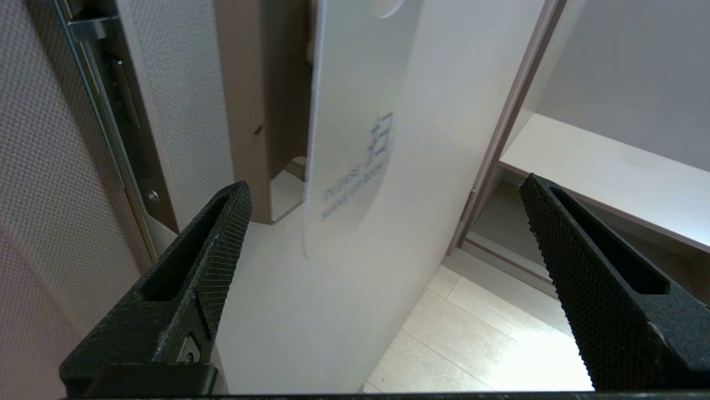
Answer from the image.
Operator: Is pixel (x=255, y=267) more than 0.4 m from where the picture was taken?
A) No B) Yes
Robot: A)
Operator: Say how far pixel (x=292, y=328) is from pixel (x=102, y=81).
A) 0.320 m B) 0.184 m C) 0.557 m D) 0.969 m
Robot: A)
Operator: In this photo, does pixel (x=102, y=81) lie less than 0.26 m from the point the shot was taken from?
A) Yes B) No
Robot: A)
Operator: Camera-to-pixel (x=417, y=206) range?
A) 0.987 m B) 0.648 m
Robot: B)
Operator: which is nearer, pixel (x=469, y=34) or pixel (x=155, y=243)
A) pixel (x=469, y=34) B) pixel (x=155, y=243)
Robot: B)
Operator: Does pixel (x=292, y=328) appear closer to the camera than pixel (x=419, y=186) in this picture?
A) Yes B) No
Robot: A)
